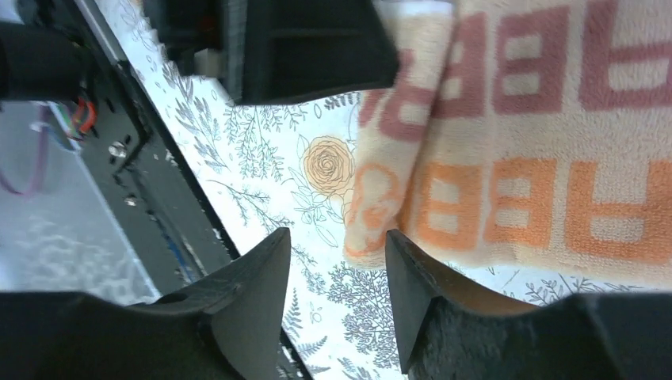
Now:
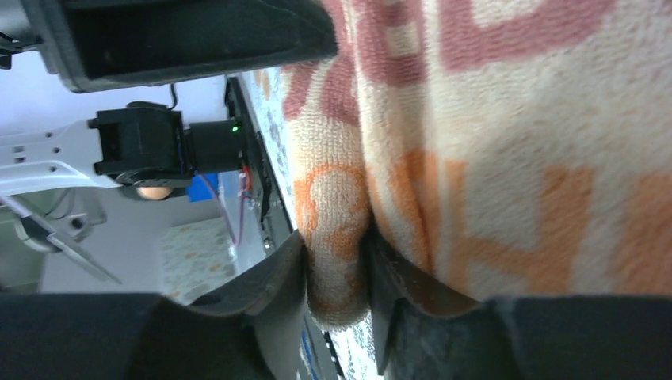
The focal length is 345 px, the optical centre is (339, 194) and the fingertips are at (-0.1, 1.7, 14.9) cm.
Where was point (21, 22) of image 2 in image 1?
out of view
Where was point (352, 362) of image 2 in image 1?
[298, 305]
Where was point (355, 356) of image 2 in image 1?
[304, 300]
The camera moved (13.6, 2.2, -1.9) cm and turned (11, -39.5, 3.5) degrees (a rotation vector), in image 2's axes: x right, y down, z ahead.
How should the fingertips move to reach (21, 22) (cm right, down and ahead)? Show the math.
Same point in image 1: out of view, so can't triangulate
Depth by eye ≈ 13.2 cm
Right of the camera = (x - centre x) · depth / focal length = (21 - 339) · 13.2 / 345 = -12.2 cm
Down from the camera = (y - centre y) · depth / focal length = (22 - 194) · 13.2 / 345 = -6.6 cm
From the fingertips = (right, down, depth) - fingertips = (-12.2, -6.6, 13.2) - (-0.1, 1.7, 14.9) = (-12.1, -8.3, -1.7) cm
Between the fingers? no
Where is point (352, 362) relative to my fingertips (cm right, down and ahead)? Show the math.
Same point in image 1: (298, 305)
Lens distortion: small
Without the rotation = (298, 305) rotated by (-11, 39.5, -3.5) degrees = (584, 413)
Parallax in x = 584 - 352 = 232 px
Pixels from centre = 584 - 339 = 245 px
Depth = (focal length · move right - pixels from centre · move ahead) / parallax = (345 · 13.6 - 245 · (-1.9)) / 232 = (4692 - (-465.5)) / 232 = 5157.5 / 232 = 22.2 cm
Right of the camera = (x - centre x) · depth / focal length = (352 - 339) · 22.2 / 345 = 0.8 cm
Down from the camera = (y - centre y) · depth / focal length = (362 - 194) · 22.2 / 345 = 10.8 cm
From the fingertips = (right, down, depth) - fingertips = (0.8, 10.8, 22.2) - (-0.1, 1.7, 14.9) = (0.9, 9.1, 7.3) cm
Between the fingers? no
